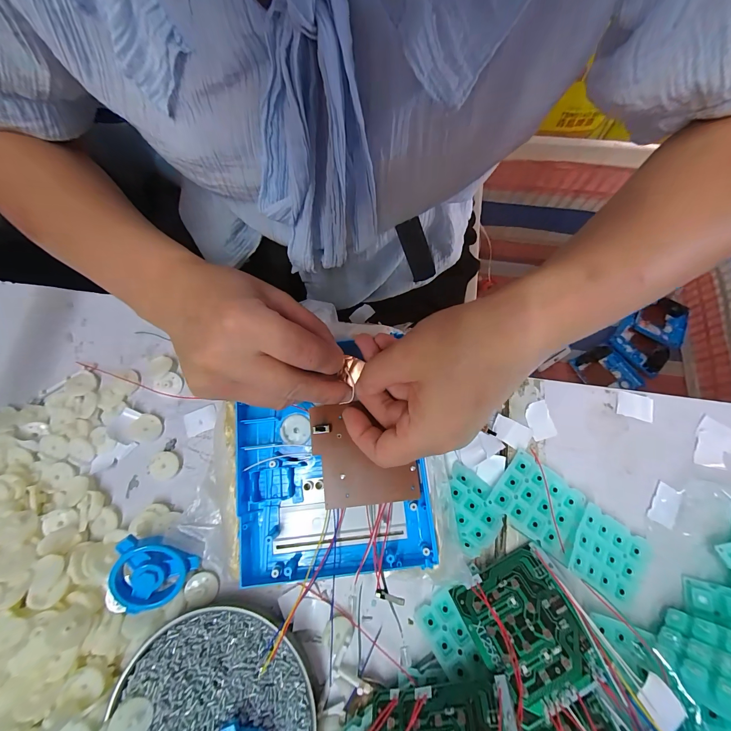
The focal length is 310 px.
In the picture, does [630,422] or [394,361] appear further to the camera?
[630,422]

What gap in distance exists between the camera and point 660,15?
128 millimetres

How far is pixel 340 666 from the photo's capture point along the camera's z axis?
0.225m

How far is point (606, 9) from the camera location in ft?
0.457

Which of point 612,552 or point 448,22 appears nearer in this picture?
point 448,22

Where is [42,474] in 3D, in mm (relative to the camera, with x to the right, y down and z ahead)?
(-267, 90, 260)

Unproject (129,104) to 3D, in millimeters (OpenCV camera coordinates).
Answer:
(-140, -155, 187)

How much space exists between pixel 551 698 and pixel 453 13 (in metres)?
0.353

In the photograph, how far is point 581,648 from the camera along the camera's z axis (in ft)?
0.630

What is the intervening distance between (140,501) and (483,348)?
296 millimetres

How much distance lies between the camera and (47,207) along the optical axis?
0.215 metres

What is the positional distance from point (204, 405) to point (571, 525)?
310mm

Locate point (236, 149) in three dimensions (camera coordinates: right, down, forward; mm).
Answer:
(-79, -131, 191)

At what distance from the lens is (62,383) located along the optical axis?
28.6 cm

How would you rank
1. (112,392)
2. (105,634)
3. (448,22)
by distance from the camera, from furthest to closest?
(112,392) → (105,634) → (448,22)

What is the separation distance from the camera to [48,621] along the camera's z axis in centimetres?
21.4

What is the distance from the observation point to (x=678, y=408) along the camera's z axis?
0.869 ft

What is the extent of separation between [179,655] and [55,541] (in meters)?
0.126

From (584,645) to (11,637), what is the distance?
36.6 cm

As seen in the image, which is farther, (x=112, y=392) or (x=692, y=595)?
(x=112, y=392)

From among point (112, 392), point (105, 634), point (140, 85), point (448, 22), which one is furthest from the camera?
point (112, 392)

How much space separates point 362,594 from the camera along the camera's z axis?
244 mm

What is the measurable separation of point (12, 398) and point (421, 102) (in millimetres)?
405
